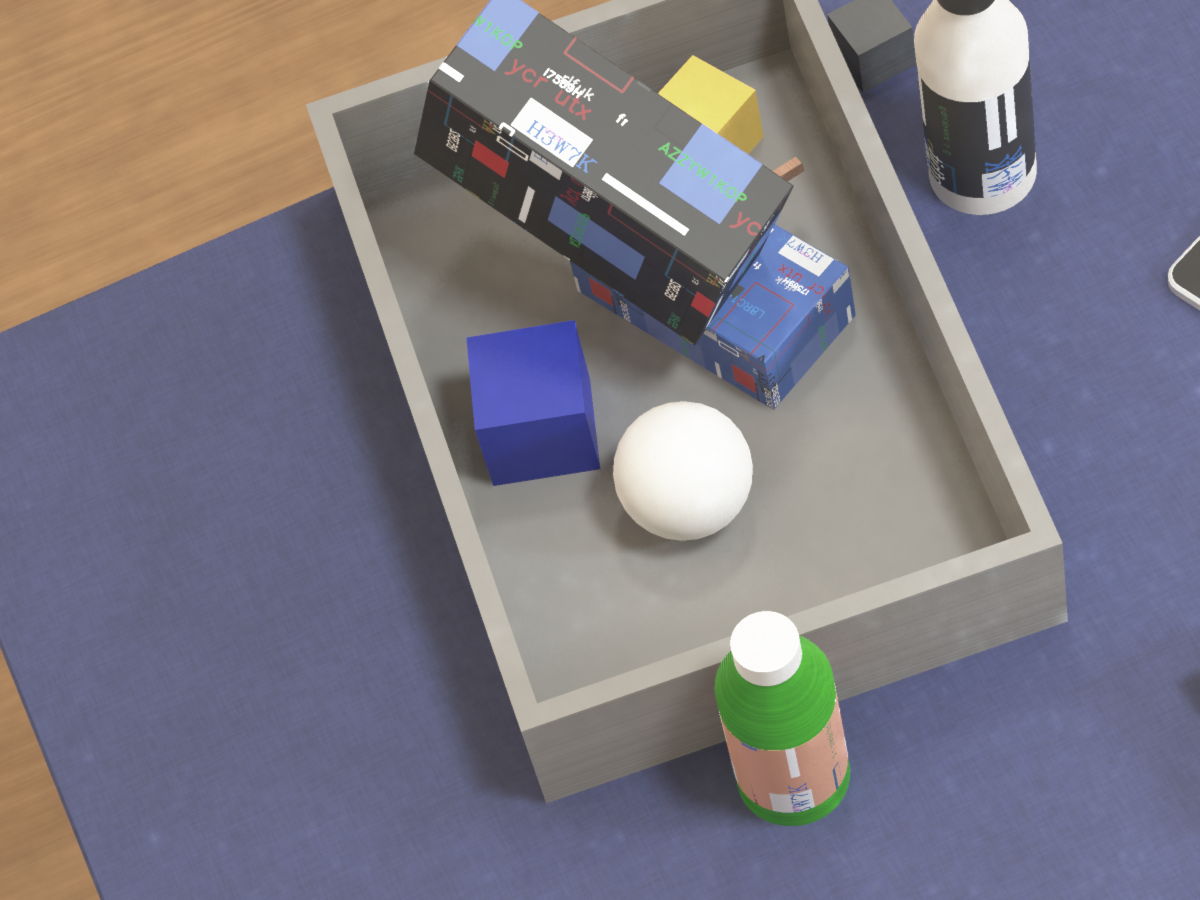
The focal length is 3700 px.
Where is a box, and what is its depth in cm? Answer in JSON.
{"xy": [598, 166], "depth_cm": 171.2}
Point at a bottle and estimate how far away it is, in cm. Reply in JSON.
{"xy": [782, 722], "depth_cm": 162.5}
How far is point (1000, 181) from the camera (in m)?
1.84
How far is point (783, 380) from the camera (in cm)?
181.2
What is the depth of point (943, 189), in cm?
186.4
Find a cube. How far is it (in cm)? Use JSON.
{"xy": [532, 403], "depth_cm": 177.9}
